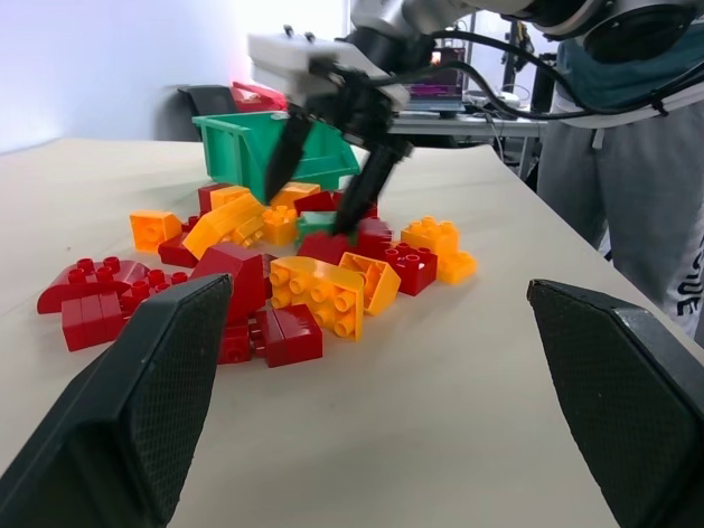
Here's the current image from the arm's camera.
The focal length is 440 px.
The distance between the lens and the person at [619, 141] is ninety centimetres.
Along the camera's viewing axis, the point at [236, 382] is twenty-two centimetres out.
The distance between the lens and the point at [129, 282] is twenty-six centimetres.
The range from the camera to the point at [381, 266] is twenty-six centimetres.
Measured from the camera, the point at [419, 223] is thirty-three centimetres away.
